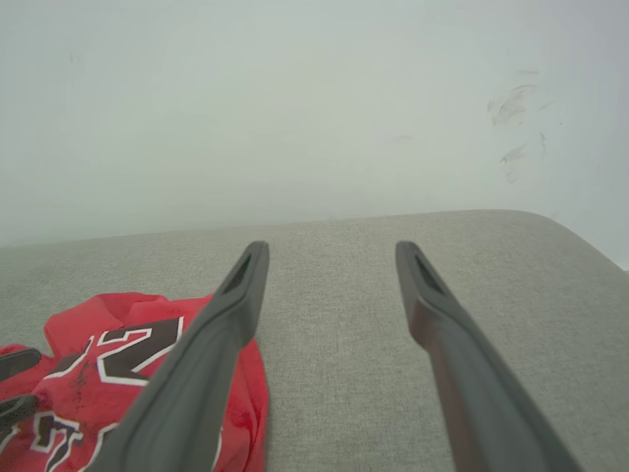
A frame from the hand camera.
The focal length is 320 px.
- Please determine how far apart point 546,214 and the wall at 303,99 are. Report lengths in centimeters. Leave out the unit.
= 54.8
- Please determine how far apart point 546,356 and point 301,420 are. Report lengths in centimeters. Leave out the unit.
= 19.5
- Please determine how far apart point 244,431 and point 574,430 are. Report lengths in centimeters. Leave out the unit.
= 21.0
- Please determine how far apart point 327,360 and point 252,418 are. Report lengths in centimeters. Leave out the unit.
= 7.3
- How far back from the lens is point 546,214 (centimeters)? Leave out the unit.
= 64.2
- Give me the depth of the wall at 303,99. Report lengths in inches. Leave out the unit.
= 21.7
